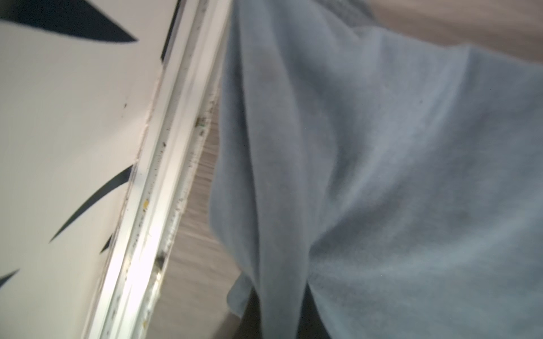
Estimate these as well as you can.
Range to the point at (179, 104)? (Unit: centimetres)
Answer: About 17.1 cm
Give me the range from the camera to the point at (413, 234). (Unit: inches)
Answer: About 3.3 in
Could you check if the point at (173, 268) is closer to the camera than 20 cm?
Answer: Yes
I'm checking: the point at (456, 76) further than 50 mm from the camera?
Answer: Yes
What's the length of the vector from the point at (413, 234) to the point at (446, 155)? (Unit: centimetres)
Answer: About 3.6 cm
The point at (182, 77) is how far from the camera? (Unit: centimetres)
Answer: About 16.9 cm
